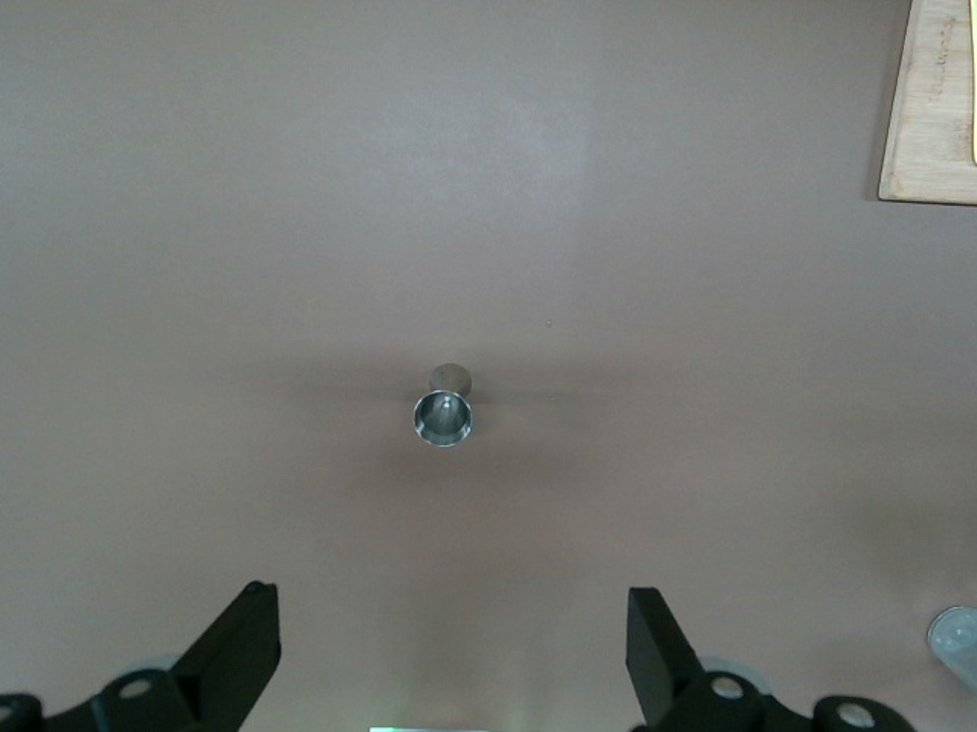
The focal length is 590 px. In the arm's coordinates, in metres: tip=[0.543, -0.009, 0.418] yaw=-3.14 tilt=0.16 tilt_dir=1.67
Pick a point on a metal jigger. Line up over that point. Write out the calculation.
Metal jigger: at (443, 415)
Going straight down, the gripper lands at: (475, 327)
Offset right in the image ≈ -0.027 m
Offset up in the image ≈ -0.057 m
Image right, in the arm's axes = (cos(yaw), sin(yaw)) = (cos(-3.14), sin(-3.14)) = (-1.000, -0.002)
Image up, in the arm's axes = (-sin(yaw), cos(yaw)) = (0.002, -1.000)
Move = offset right · image right + offset up · image up = -0.027 · (-1.000, -0.002) + (-0.057) · (0.002, -1.000) = (0.027, 0.057) m
Target = tip + move = (0.543, -0.009) + (0.027, 0.057) = (0.570, 0.048) m
Distance to move = √(0.027² + 0.057²) = 0.063 m
Lined up to begin with (within 0.02 m)? 0.063 ≥ 0.02, so no
